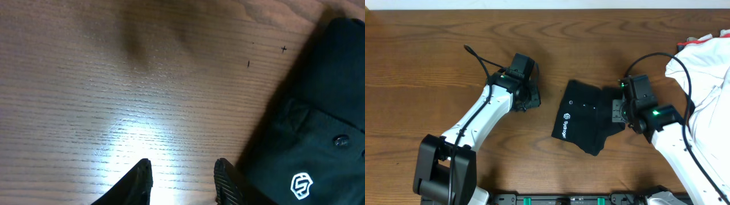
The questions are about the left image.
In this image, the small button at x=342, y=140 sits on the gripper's right.
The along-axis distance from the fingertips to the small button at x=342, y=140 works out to five centimetres.
